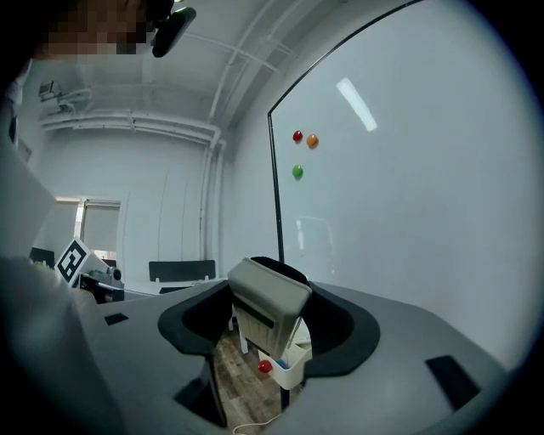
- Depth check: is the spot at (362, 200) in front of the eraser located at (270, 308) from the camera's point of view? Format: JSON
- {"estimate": false}
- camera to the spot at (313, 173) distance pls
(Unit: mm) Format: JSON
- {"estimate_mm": 267}
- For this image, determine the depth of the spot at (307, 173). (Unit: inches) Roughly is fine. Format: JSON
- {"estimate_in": 11}
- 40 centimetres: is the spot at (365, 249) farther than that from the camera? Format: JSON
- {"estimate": false}
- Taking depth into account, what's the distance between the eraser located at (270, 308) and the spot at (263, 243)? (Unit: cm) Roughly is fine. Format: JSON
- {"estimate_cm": 104}
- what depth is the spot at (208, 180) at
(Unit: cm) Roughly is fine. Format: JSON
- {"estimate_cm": 181}
